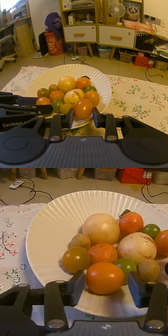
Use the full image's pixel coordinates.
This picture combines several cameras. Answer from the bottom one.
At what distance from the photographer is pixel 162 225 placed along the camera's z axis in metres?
0.235

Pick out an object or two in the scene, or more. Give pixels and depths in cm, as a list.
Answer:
- oval orange tomato (105,278): 14.7 cm
- white plate (48,221): 21.9 cm

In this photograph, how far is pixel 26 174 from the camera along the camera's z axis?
965 mm

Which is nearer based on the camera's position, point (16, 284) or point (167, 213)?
point (16, 284)

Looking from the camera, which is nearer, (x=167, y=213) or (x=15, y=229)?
(x=15, y=229)

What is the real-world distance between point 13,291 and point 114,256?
0.129 meters

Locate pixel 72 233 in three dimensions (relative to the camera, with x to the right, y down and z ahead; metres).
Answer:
(-0.016, -0.026, 0.235)

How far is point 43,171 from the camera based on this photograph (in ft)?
3.123

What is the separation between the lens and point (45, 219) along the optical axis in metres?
0.218

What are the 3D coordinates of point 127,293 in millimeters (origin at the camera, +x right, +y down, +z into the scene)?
(44, 44, 169)

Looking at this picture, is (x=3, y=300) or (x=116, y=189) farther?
(x=116, y=189)

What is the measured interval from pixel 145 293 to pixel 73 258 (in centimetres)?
9.3

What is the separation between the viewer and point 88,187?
96.4 centimetres

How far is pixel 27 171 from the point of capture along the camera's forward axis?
0.946 m

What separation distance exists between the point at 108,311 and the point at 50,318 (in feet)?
0.275

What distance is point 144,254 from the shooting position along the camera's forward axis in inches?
7.25

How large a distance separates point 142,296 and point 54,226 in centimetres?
16.0

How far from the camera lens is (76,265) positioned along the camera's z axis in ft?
0.580
